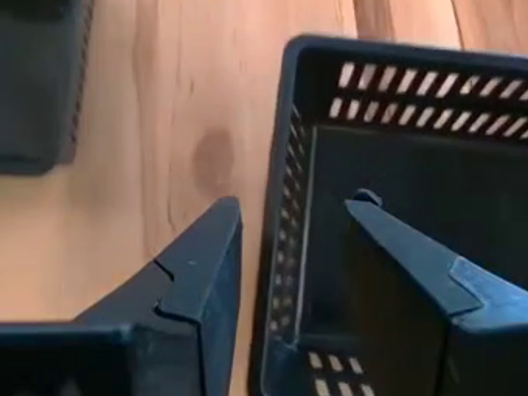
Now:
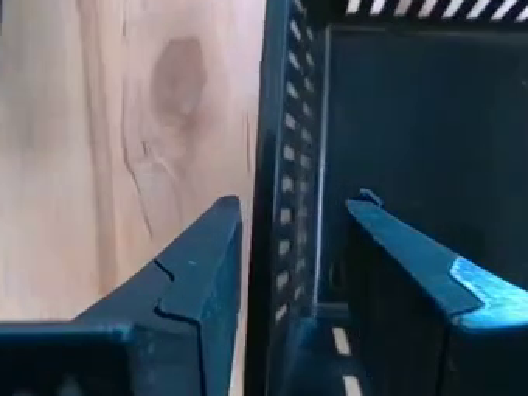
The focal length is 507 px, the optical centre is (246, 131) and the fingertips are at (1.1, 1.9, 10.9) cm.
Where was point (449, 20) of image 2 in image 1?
[405, 127]
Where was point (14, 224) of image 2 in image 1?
[79, 267]
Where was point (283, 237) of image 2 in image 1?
[278, 272]
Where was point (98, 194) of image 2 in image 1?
[147, 246]
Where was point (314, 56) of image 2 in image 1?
[304, 146]
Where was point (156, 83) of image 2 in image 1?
[196, 161]
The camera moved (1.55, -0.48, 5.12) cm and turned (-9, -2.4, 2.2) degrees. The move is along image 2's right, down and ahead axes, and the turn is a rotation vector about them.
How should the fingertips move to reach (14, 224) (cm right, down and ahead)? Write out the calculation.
Same point in image 1: (79, 267)
Lens distortion: small
Without the rotation = (79, 267) rotated by (9, 2.4, -2.2) degrees = (110, 189)
Shift in x = 110 - 14 = 96 px
Pixels from centre = 110 - 246 = -136 px
Depth = (focal length * move right - pixels from centre * move ahead) / shift = (507 * 1.55 - (-136) * 5.12) / 96 = (785.85 - (-696.32)) / 96 = 1482.17 / 96 = 15.4 cm
Right of the camera = (x - centre x) * depth / focal length = (14 - 246) * 15.4 / 507 = -7.0 cm
Down from the camera = (y - centre y) * depth / focal length = (224 - 131) * 15.4 / 507 = 2.8 cm
Offset = (right, down, depth) - fingertips = (-7.0, 2.8, 15.4) - (1.1, 1.9, 10.9) = (-8.1, 0.9, 4.5) cm
If I closed now, would that point be between the fingertips? no
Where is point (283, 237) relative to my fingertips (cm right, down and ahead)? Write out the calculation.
Same point in image 1: (278, 272)
Lens distortion: small
Without the rotation = (278, 272) rotated by (9, 2.4, -2.2) degrees = (302, 188)
Shift in y = 188 - 237 = -49 px
Pixels from centre = 188 - 131 = 57 px
Depth = (focal length * move down - pixels from centre * move ahead) / shift = (507 * (-0.48) - 57 * 5.12) / (-49) = (-243.36 - 291.84) / (-49) = -535.2 / (-49) = 10.9 cm
Right of the camera = (x - centre x) * depth / focal length = (283 - 246) * 10.9 / 507 = 0.8 cm
Down from the camera = (y - centre y) * depth / focal length = (237 - 131) * 10.9 / 507 = 2.3 cm
Offset = (right, down, depth) - fingertips = (0.8, 2.3, 10.9) - (1.1, 1.9, 10.9) = (-0.3, 0.4, 0.0) cm
If I closed now, would that point be between the fingertips? yes
